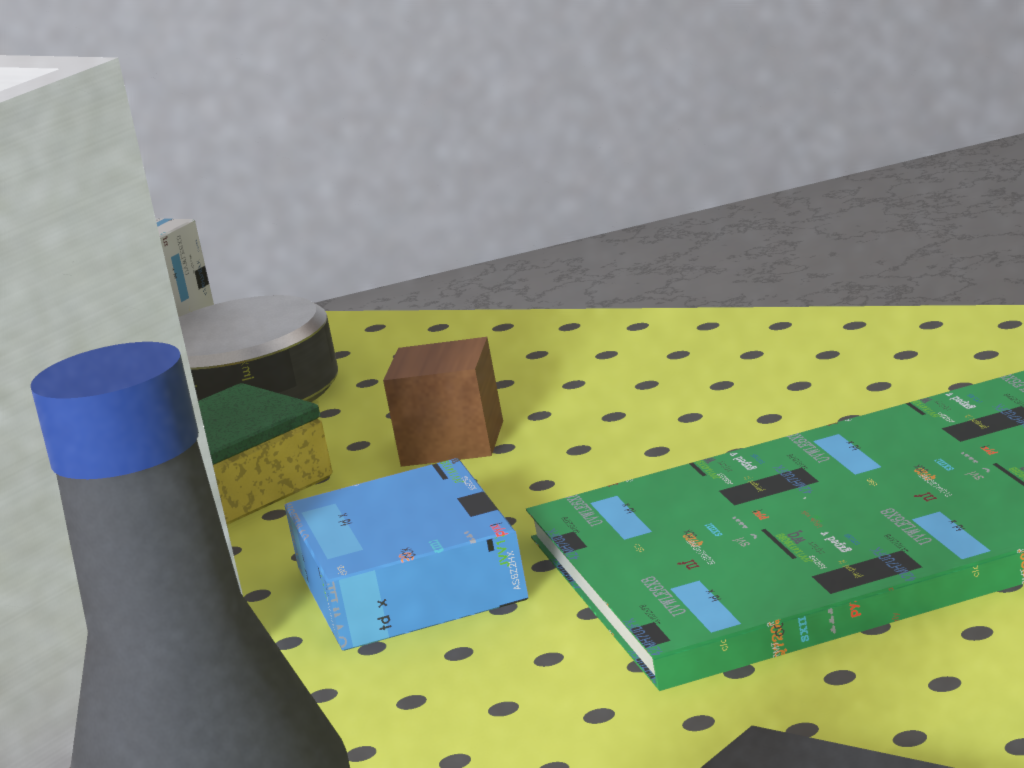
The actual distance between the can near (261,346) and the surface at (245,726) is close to 0.64 m.
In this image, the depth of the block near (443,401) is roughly 1.07 m.
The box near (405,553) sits 0.92 m from the camera.
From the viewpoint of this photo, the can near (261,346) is 1.15 m away.
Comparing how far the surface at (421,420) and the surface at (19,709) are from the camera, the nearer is the surface at (19,709).
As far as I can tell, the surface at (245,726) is 0.52 m from the camera.
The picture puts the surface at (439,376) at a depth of 1.06 m.
